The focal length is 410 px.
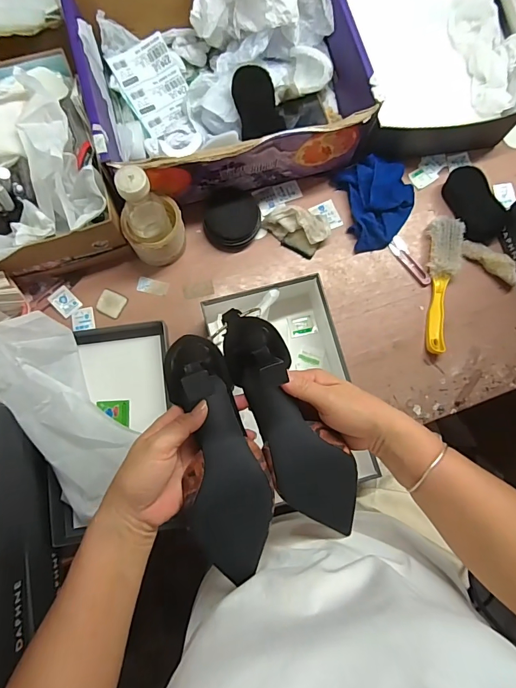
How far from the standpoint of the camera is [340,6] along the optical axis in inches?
23.99

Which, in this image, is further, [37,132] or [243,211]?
[243,211]

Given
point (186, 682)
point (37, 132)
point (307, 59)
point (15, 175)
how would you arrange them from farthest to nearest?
point (307, 59)
point (15, 175)
point (37, 132)
point (186, 682)

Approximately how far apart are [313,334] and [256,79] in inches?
15.64

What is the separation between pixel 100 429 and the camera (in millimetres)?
586

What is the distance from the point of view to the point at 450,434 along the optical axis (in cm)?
123.9

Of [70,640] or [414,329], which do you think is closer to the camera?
[70,640]

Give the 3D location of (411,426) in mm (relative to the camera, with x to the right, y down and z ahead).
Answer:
(145, 78, 384)

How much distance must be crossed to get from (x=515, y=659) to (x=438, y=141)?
0.734 meters

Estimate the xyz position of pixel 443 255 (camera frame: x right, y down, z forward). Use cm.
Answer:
(30.1, -14.3, 66.1)

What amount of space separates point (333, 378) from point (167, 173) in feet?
1.372

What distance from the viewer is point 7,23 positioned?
64.5 centimetres

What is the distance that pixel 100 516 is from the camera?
1.119 ft

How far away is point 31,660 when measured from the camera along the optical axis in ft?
1.030

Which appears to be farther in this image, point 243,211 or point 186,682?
point 243,211

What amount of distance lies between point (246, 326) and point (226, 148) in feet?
0.991

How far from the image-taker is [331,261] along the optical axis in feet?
2.266

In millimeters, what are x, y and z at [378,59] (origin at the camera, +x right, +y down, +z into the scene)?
(207, -490, 704)

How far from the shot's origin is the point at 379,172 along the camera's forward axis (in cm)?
66.3

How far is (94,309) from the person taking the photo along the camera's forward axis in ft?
2.155

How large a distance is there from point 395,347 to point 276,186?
0.342m

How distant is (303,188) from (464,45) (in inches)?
13.95

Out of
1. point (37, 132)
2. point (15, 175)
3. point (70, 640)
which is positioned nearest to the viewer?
point (70, 640)
